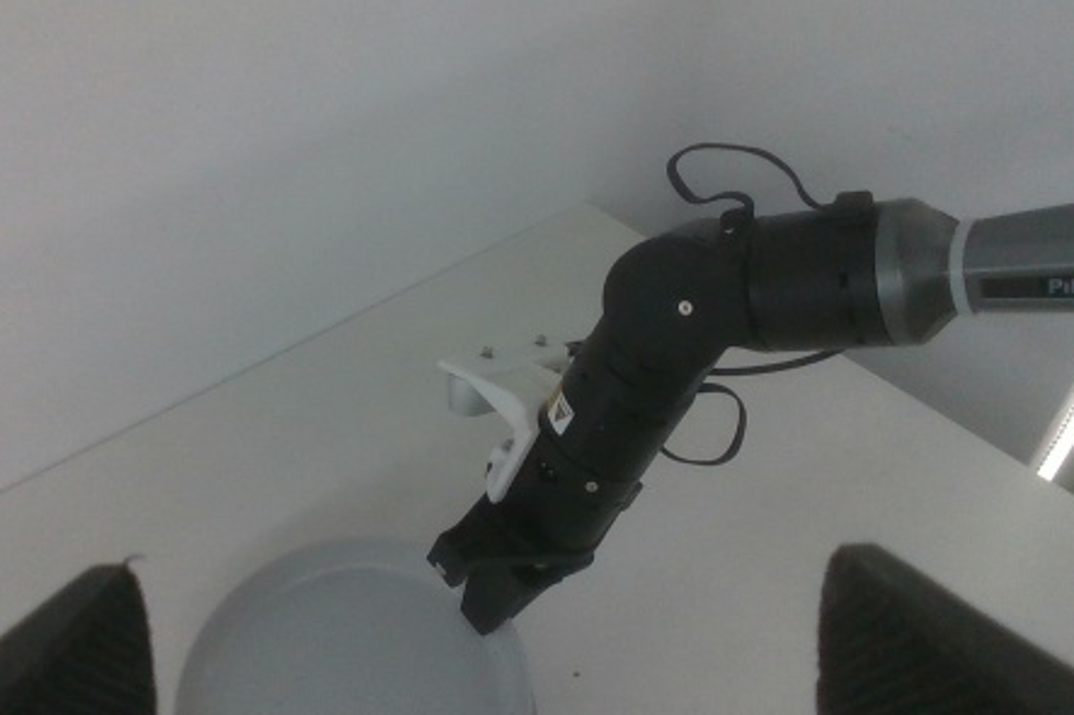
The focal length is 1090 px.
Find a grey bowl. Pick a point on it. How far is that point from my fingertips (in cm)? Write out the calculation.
Where the fingertips would meet: pixel (495, 623), depth ≈ 11.9 cm
Grey bowl: pixel (352, 694), depth ≈ 62.0 cm
Ahead = object depth − fingertip depth = 62.0 − 11.9 = 50.1 cm
Right of the fingertips ≈ -6.5 cm
Down from the fingertips ≈ 16.0 cm
Straight-line distance = √(ahead² + right² + down²) = √(50.1² + (-6.5)² + 16.0²) = 53.0 cm
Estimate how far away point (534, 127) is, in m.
0.90
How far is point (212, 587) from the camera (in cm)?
67.7
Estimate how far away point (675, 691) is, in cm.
62.6
